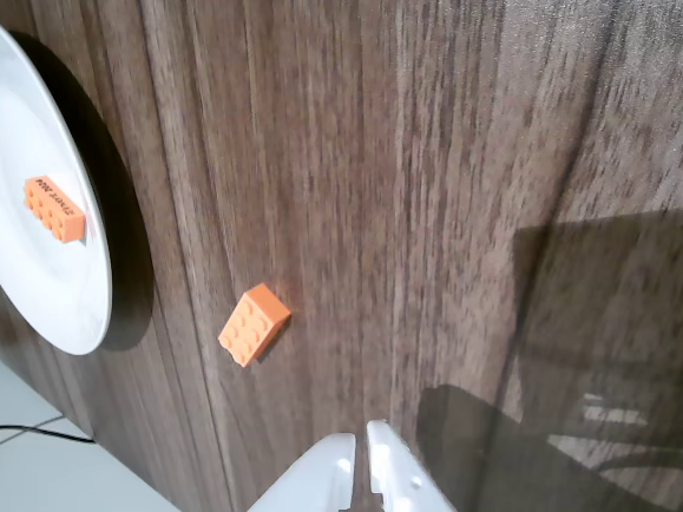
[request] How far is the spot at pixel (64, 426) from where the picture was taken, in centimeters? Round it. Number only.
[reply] 39
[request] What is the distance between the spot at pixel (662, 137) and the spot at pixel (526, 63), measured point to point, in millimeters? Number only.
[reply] 31
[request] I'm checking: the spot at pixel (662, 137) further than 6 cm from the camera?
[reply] yes
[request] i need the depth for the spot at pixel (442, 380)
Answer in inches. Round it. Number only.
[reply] 5
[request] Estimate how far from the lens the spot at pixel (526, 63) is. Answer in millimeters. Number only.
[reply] 95
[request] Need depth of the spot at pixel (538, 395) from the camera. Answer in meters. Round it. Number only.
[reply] 0.11
